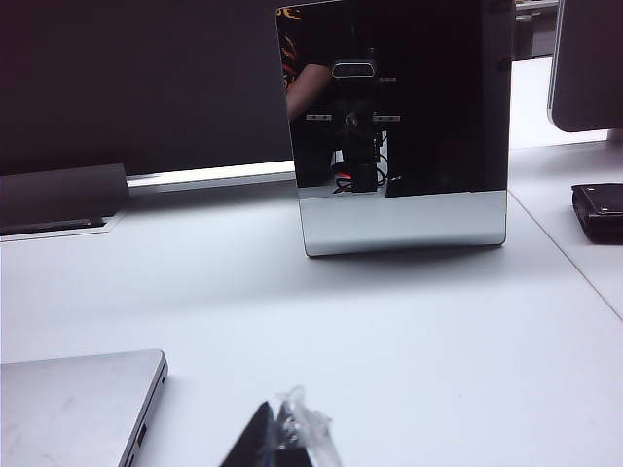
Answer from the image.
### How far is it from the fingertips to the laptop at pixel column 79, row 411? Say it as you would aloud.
twenty-five centimetres

